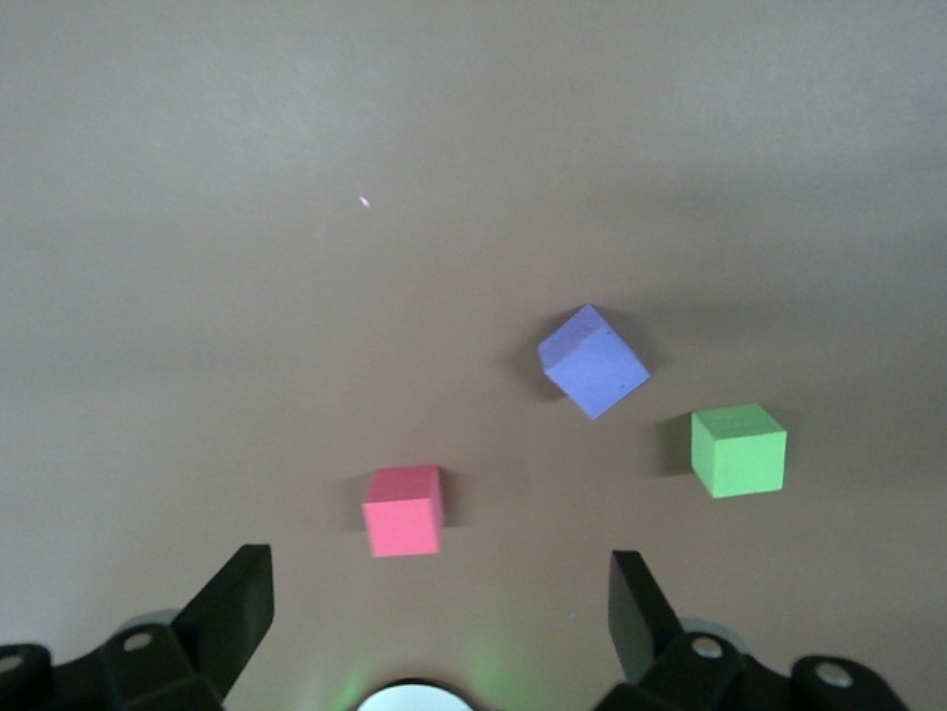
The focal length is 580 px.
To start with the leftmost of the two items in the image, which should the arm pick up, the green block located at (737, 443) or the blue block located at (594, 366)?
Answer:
the blue block
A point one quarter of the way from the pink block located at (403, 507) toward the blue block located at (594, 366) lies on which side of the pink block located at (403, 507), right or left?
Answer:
right
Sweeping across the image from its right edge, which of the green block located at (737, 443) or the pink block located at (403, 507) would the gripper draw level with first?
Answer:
the green block
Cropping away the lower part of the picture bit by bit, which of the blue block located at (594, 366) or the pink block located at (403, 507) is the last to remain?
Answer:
the blue block
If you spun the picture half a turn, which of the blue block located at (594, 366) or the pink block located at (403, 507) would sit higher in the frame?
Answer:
the pink block
